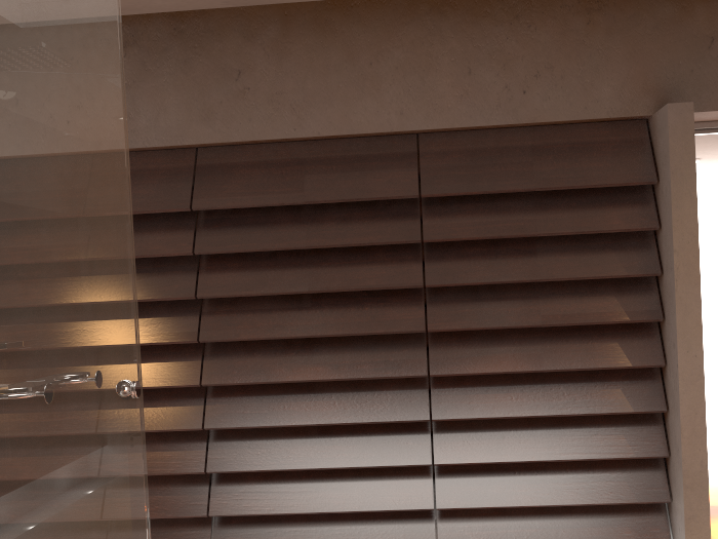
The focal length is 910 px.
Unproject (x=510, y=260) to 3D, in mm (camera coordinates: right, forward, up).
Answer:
(640, 3847, 38)

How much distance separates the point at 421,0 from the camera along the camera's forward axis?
155 inches

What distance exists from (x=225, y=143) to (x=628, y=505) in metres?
2.34

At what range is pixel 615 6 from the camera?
12.7 feet

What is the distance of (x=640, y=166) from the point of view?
3.79m

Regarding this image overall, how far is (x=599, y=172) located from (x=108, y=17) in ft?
7.28

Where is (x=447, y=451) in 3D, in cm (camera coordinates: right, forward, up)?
(38, 384, -77)

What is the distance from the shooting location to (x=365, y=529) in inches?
153

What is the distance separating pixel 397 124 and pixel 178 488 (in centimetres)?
185

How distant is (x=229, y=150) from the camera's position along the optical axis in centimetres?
406

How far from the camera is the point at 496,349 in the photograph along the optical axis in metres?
3.85

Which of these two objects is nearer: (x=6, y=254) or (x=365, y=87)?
(x=6, y=254)

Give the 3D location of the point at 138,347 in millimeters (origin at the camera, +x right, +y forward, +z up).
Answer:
(-576, 2380, -204)

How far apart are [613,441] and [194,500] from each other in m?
1.82

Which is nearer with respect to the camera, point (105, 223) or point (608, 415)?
point (105, 223)

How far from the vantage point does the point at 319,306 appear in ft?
12.9

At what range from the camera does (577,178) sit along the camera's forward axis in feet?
12.5

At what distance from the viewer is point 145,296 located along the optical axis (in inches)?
155

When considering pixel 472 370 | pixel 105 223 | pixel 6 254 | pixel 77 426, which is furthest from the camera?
pixel 472 370

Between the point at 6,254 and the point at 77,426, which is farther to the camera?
the point at 77,426

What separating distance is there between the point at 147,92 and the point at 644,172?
216cm

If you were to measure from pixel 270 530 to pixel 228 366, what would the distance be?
0.74 meters

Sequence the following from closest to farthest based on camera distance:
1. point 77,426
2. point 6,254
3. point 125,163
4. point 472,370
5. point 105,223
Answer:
point 6,254 → point 77,426 → point 105,223 → point 125,163 → point 472,370
